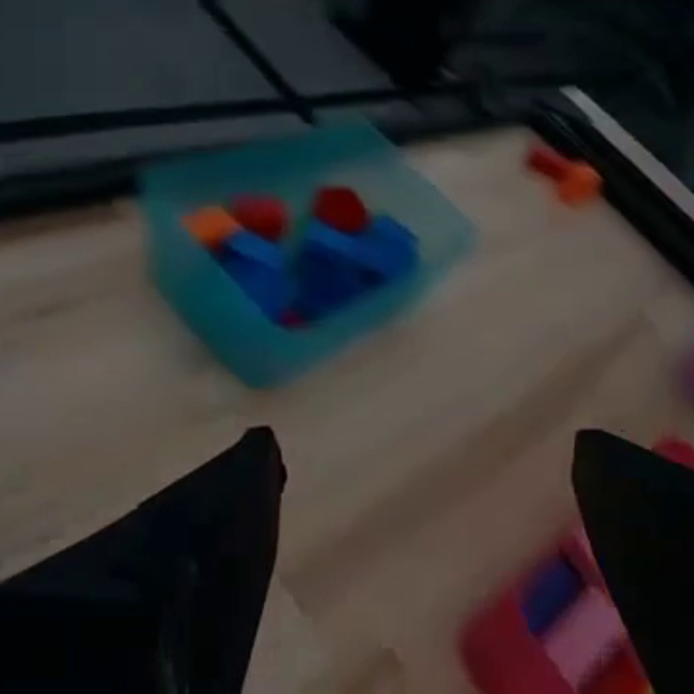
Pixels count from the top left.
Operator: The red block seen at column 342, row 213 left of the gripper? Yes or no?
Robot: yes
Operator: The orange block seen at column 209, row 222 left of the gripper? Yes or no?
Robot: yes
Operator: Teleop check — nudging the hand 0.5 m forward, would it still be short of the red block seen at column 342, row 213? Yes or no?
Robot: no
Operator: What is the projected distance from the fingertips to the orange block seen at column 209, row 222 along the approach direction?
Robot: 0.276 m
